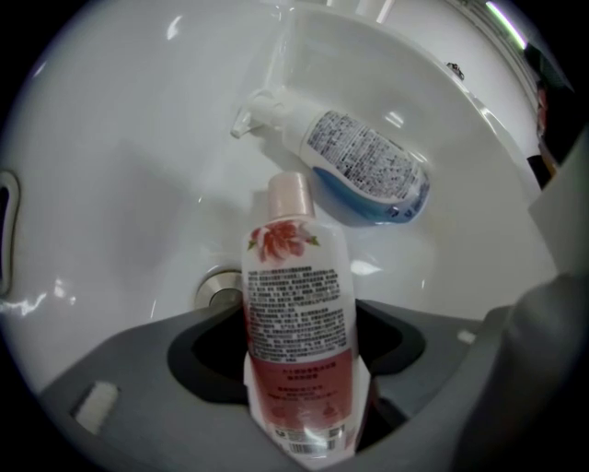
depth at the drain (cm): 9.4
pink bottle in frame: Yes
